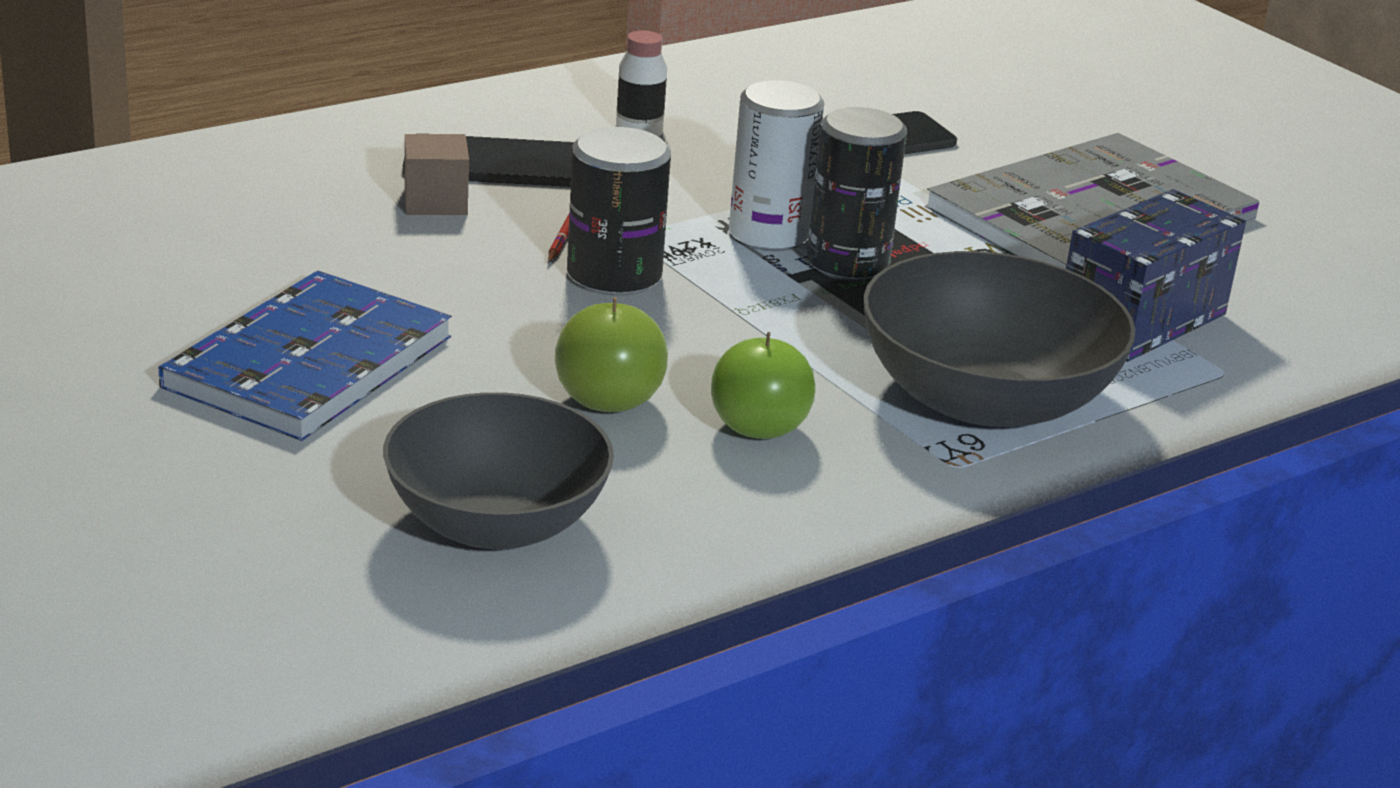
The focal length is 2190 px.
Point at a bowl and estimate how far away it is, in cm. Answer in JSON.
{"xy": [996, 335], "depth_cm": 162.0}
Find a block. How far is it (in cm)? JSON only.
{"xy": [436, 174], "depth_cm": 174.3}
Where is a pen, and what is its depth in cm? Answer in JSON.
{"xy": [559, 240], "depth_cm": 172.1}
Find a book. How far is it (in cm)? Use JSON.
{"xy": [1072, 194], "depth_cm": 184.2}
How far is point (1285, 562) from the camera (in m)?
1.124
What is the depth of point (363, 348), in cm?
153.2
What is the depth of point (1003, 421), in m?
1.496
